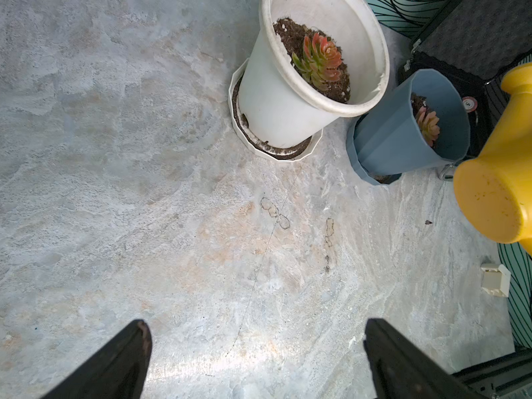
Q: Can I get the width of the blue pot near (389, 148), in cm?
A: 11.7 centimeters
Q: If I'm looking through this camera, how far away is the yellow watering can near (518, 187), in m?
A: 0.219 meters
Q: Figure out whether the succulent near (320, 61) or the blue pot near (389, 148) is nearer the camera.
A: The succulent
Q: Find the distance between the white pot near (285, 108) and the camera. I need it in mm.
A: 257 millimeters
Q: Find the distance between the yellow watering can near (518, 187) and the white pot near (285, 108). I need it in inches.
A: 9.6 inches
